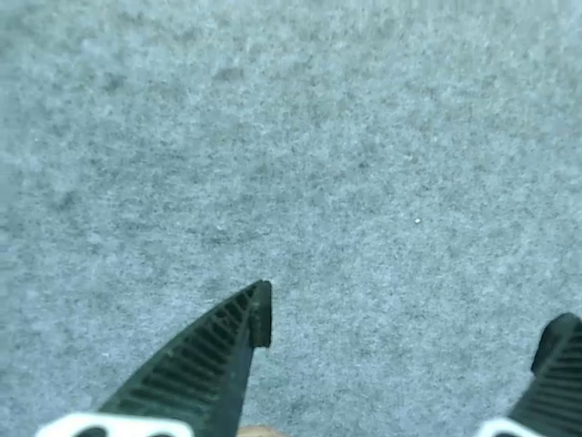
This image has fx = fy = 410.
* **3D distance between point (321, 168) and point (186, 110):** 0.06 meters
* **camera-to-point (321, 168) distance:** 0.17 meters
* **point (186, 110) distance from viewpoint:** 0.16 meters
* **camera range to point (566, 212):** 0.18 meters
* **distance from point (566, 212) to point (537, 122):** 0.04 meters
